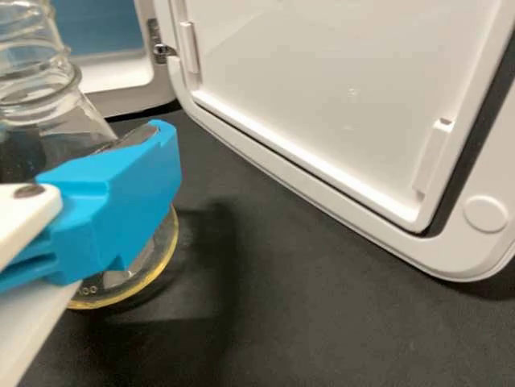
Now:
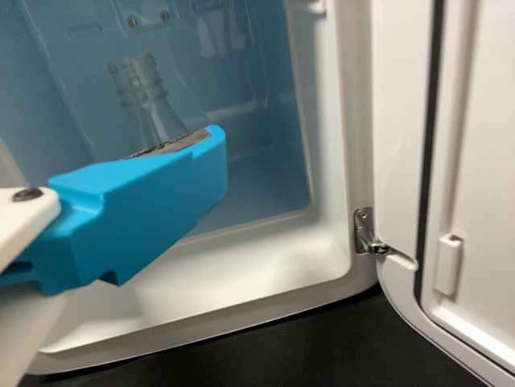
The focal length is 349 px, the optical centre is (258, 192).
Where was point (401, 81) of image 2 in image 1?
out of view
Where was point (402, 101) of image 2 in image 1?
out of view
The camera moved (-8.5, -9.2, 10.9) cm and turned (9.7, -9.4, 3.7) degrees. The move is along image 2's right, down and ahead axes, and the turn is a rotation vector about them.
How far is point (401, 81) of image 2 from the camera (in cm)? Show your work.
Match in image 1: out of view, so can't triangulate
Depth ≈ 15.7 cm
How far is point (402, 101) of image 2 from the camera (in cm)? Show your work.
Match in image 1: out of view, so can't triangulate
Depth ≈ 16.0 cm
